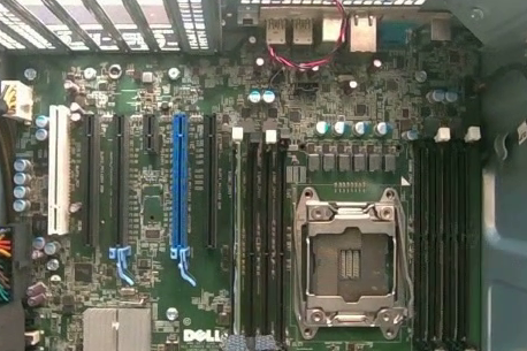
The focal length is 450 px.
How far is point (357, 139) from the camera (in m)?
0.315
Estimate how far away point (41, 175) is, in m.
0.316
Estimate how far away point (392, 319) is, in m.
0.310
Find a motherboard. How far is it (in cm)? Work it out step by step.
Pixel: (209, 199)
Opposite edges: (32, 229), (479, 225)
Apparent size = √((479 − 32)² + (229 − 225)²) = 447 px
Physical size ≈ 31.0 cm
Depth = focal length × physical size / apparent size = 450 × 31.0 / 447 = 31.2 cm
